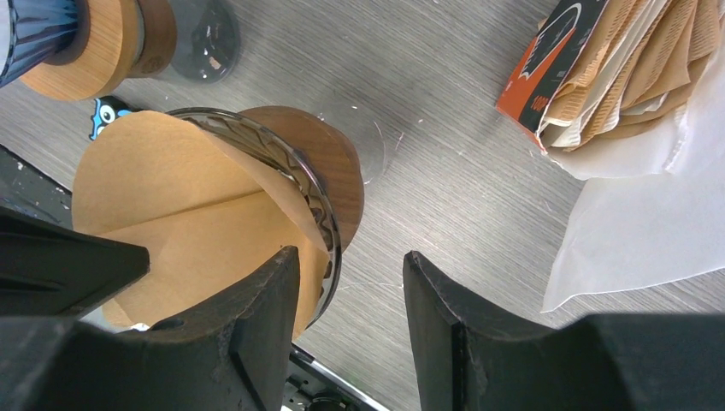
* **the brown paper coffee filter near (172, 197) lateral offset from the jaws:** 7.5 cm left.
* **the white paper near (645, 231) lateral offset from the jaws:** 10.9 cm right.
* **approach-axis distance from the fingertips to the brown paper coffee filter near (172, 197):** 2.1 cm.
